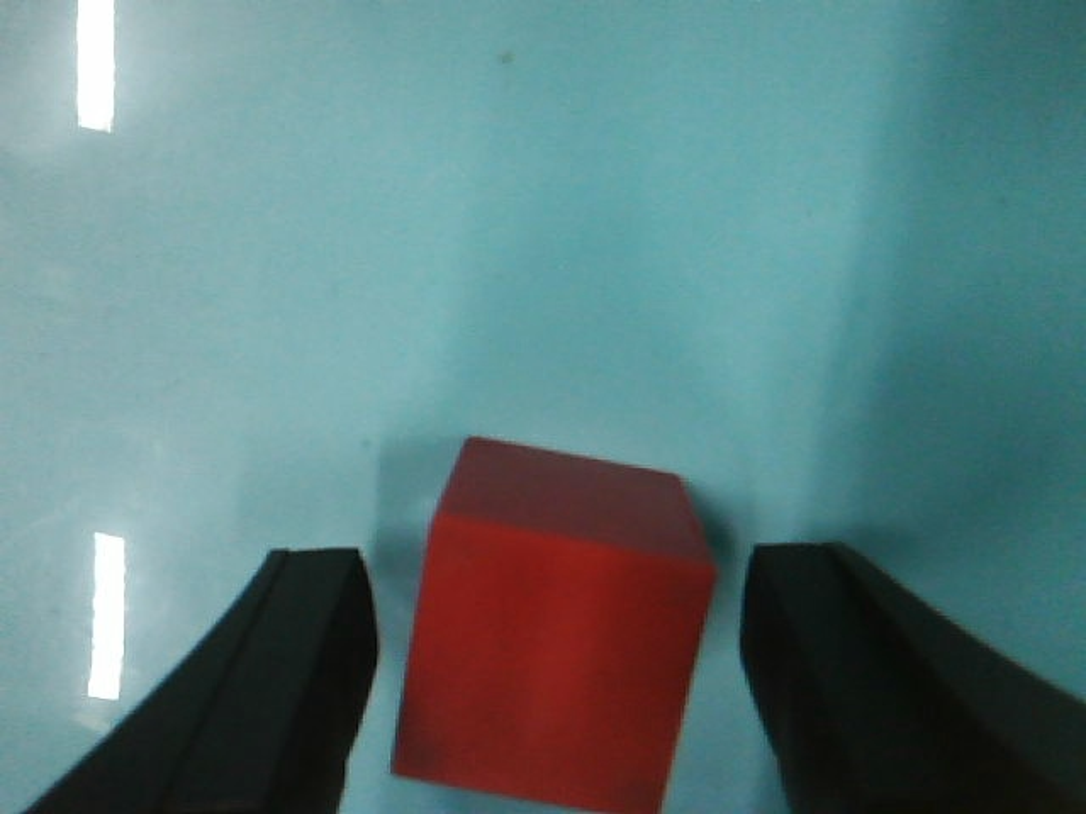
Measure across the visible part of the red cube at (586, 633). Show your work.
Physical size: about 3.9 cm
Endpoints: (420, 602), (697, 654)
Size in pixels = sqrt((697 - 420)^2 + (654 - 602)^2) = 282 px
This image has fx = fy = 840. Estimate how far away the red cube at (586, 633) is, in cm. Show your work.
Distance = focal length * physical size / size in pixels = 840 * 3.9 / 282 = 11.6 cm
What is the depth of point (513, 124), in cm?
14.3
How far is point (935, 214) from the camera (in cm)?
14.2
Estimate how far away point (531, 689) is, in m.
0.12
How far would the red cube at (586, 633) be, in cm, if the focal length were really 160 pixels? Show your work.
Distance = focal length * physical size / size in pixels = 160 * 3.9 / 282 = 2.2 cm
